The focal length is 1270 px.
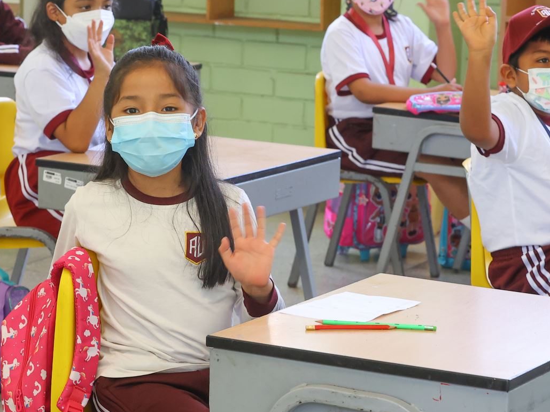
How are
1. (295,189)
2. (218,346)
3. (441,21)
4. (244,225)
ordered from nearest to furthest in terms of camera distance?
(218,346), (244,225), (295,189), (441,21)

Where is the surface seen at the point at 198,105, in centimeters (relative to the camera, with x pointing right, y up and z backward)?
(-15, 19, -240)

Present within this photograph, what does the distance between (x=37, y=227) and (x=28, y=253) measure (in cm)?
99

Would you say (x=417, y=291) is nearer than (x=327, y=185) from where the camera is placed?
Yes

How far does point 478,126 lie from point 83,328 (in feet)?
3.66

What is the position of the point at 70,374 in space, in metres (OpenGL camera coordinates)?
(-0.33, -0.28, -2.09)

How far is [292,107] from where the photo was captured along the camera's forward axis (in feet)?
20.9

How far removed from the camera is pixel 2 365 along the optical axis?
2096mm

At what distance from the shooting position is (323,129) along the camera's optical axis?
4.68m

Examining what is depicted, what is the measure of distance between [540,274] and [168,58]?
109 centimetres

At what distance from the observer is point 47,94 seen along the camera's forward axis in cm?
358

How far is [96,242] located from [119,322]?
15 centimetres

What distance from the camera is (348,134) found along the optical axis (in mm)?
4679

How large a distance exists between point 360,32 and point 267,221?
0.88 m

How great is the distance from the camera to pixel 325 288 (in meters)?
4.65

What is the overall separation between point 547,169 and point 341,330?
1.25 m

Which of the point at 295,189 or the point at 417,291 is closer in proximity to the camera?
the point at 417,291

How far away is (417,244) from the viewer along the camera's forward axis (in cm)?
539

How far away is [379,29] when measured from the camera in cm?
484

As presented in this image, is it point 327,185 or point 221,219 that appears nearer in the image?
point 221,219

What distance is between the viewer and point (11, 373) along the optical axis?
6.89 ft

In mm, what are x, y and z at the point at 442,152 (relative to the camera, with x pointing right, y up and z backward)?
(560, 178, -4235)

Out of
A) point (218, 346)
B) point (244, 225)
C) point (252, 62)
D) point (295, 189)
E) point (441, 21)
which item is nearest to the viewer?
point (218, 346)
